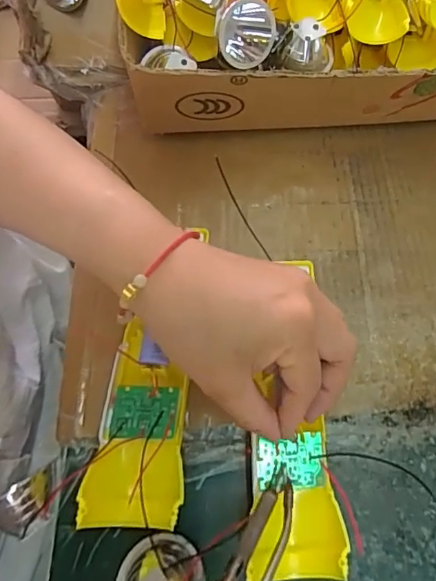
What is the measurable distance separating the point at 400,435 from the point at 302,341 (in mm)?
125

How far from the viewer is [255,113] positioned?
1.080 feet

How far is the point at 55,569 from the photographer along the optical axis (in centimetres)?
31.4

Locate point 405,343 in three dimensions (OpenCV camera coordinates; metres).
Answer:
(0.123, 0.029, 0.324)

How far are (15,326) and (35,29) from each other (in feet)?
0.71

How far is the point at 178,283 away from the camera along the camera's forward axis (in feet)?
0.78

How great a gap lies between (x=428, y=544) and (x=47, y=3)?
0.45 m

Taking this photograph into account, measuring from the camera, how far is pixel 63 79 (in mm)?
376

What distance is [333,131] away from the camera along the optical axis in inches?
14.42

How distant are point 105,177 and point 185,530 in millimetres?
192

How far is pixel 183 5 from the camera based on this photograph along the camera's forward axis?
11.61 inches

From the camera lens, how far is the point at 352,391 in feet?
1.05

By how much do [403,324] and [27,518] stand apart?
0.768ft

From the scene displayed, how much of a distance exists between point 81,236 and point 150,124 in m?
0.13

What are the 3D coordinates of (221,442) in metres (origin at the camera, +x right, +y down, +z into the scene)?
(0.006, 0.079, 0.325)

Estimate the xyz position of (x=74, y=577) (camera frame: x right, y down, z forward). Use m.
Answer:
(-0.066, 0.131, 0.313)

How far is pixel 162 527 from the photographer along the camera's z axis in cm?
31.1

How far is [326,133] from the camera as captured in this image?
366 mm
